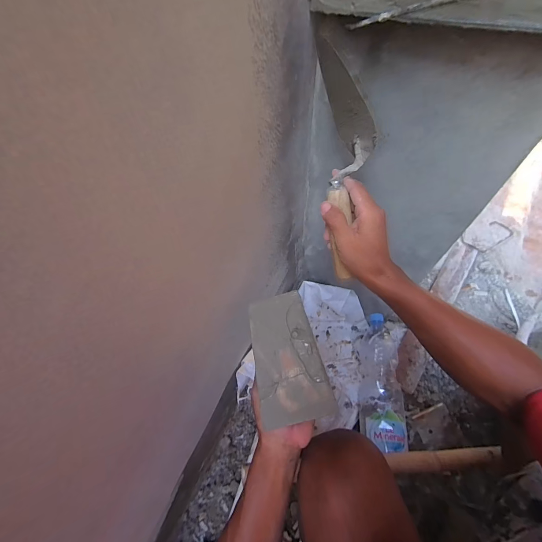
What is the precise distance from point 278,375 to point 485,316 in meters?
0.753

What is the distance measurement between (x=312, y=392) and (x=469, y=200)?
334 millimetres

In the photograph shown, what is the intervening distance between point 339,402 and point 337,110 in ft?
1.876

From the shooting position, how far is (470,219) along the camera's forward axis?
0.431 m

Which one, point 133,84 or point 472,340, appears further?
point 472,340

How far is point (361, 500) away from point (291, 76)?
0.454m

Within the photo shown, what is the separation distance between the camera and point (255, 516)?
33.9cm

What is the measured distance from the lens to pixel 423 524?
58.3cm

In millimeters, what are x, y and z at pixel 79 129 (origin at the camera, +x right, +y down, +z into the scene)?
(-92, -68, 142)

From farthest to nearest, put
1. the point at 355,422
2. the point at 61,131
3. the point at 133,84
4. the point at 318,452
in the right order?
the point at 355,422
the point at 318,452
the point at 133,84
the point at 61,131

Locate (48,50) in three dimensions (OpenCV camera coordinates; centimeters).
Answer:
(-9.0, -8.9, 12.0)

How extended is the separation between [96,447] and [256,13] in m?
0.371

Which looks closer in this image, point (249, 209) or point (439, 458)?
point (249, 209)

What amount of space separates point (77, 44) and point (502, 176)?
1.446ft

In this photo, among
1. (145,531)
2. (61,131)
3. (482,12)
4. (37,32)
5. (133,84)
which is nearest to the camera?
(37,32)

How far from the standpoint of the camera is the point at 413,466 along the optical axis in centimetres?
50.6

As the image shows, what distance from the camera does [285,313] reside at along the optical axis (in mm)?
398

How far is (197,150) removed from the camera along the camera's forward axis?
22.4cm

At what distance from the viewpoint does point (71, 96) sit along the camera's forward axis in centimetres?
13.3

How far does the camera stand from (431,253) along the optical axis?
0.516 m

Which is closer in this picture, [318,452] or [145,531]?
[318,452]

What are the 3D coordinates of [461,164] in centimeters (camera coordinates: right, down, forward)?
(24.4, -13.7, 38.1)

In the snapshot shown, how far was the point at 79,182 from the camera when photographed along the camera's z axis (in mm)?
152
